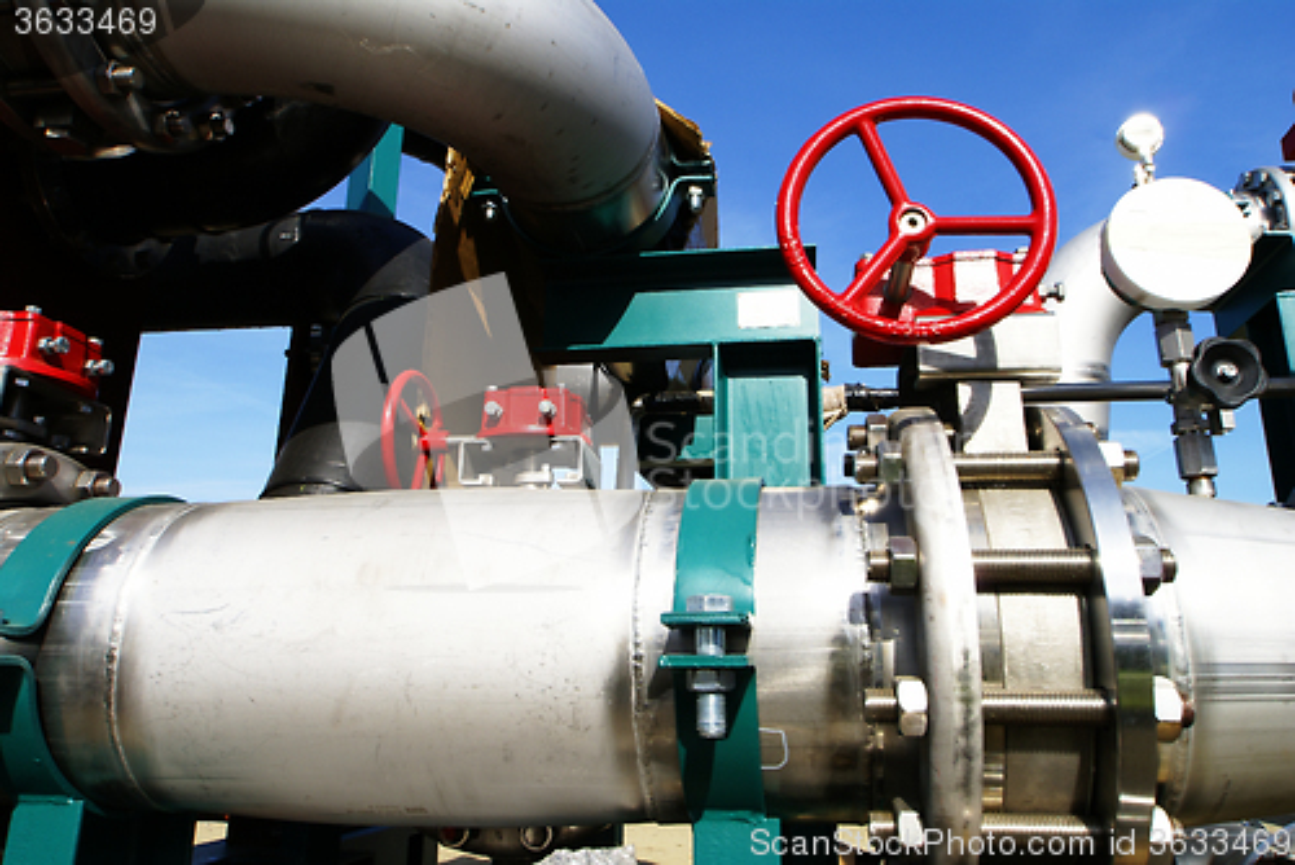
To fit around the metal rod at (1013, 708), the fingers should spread 0.7 inches.
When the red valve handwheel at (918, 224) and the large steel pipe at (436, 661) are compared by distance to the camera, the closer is the large steel pipe.
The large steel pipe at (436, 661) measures 8.1 inches across.
